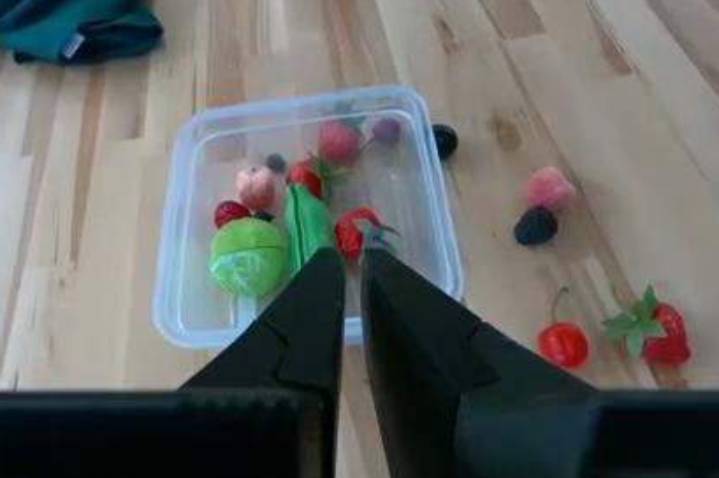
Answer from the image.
Query: How far away along the pointing direction is the small dark berry at pixel (x=447, y=139) from the gripper fingertips?
Result: 12.6 inches
Query: How far away along the pointing direction is the red toy strawberry at pixel (x=649, y=325) from the gripper fingertips?
Result: 6.8 inches
Query: Do I correct left or right to get aligned with the small dark berry at pixel (x=447, y=139)?
Result: right
Query: To center the gripper on the red toy strawberry at pixel (x=649, y=325), go left or right?
Result: right
